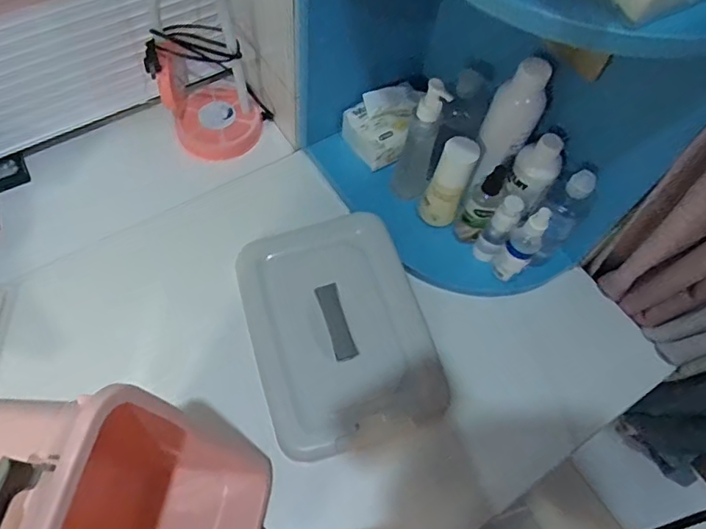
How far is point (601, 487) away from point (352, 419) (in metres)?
0.686

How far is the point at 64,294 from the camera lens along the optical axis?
651 millimetres

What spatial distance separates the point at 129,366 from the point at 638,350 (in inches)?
26.15

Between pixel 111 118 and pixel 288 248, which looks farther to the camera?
pixel 111 118

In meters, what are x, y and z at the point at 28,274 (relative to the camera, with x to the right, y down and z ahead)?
(-0.415, 0.013, 0.660)

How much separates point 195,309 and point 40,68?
391mm

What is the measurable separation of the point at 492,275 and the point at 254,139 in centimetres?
40.4

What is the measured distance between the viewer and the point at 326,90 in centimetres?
72.7

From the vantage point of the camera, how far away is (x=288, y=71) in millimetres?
711

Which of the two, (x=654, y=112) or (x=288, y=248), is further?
(x=288, y=248)

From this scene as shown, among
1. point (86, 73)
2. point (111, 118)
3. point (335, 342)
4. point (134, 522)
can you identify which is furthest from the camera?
point (111, 118)

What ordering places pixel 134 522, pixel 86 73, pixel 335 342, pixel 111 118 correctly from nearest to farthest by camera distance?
pixel 134 522 → pixel 335 342 → pixel 86 73 → pixel 111 118

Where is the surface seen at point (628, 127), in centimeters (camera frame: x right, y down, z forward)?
(30.4, -15.2, 58.9)

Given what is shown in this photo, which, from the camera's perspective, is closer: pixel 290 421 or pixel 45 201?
pixel 290 421

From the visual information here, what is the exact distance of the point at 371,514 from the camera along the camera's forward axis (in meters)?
0.569

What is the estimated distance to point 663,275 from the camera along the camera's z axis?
60.9cm

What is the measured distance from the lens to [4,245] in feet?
2.229

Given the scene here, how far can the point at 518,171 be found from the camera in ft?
2.132

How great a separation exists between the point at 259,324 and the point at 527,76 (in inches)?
16.66

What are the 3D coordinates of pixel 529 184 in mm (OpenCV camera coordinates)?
(212, -97, 641)

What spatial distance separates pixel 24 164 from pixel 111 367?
34.4cm

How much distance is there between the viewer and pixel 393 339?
0.642 m

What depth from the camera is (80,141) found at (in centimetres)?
77.4
